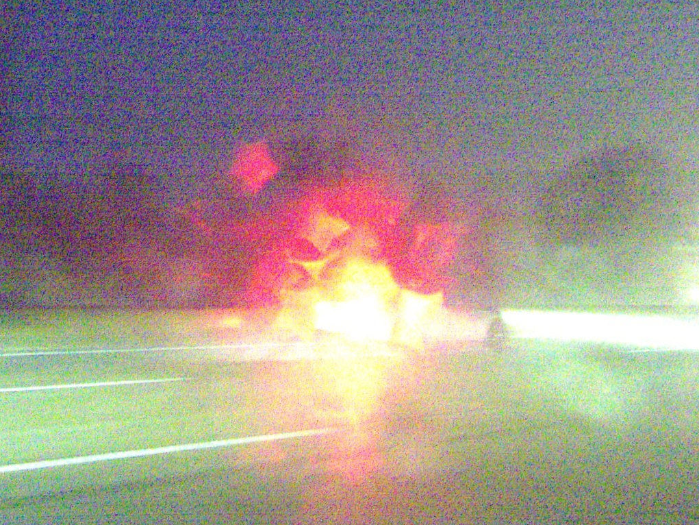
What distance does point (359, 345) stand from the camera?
1385 centimetres

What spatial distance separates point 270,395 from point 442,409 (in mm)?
2085

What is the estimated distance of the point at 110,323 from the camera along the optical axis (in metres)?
13.9

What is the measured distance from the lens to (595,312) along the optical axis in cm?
2491

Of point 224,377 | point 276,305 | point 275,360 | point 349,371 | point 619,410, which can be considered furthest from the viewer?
point 276,305

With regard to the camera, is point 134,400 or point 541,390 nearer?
point 134,400

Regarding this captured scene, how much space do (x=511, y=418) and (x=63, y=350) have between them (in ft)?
25.4

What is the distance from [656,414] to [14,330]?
1101 cm

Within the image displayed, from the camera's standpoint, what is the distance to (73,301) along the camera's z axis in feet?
53.3

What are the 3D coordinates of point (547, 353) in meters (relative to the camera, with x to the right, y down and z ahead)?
(3.98, 1.81, 14.57)

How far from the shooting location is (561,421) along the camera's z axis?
771 centimetres

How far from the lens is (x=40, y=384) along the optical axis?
327 inches

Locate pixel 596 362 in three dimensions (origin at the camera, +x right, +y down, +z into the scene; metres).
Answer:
(4.65, 1.84, 13.75)

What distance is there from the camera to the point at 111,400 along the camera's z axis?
7.57 m

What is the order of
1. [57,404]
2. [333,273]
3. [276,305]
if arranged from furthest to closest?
[333,273], [276,305], [57,404]

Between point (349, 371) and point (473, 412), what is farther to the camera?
point (349, 371)

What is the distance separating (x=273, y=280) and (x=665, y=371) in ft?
23.0

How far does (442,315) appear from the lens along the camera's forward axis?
49.6ft

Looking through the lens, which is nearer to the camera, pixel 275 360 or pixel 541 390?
pixel 541 390

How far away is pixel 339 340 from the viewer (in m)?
13.3

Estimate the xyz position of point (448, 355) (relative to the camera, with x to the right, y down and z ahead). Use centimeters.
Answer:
(184, 172, 1336)

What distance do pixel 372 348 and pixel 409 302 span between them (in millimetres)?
1458

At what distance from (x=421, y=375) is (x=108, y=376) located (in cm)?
473
